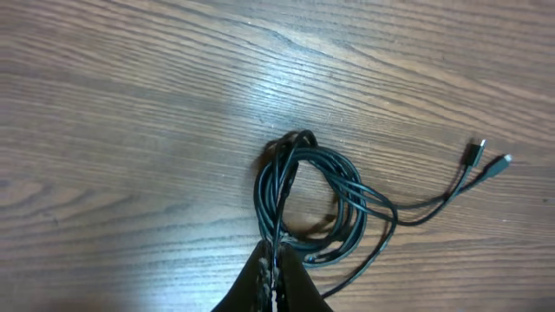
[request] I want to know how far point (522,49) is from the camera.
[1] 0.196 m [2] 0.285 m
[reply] 2
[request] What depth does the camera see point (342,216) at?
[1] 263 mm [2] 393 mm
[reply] 1
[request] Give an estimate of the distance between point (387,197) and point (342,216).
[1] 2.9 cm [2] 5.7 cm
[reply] 2
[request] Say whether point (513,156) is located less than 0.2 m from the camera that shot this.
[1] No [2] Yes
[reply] 1
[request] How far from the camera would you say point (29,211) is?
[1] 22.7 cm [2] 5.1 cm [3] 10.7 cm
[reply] 1
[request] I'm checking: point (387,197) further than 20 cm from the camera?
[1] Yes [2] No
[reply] 1
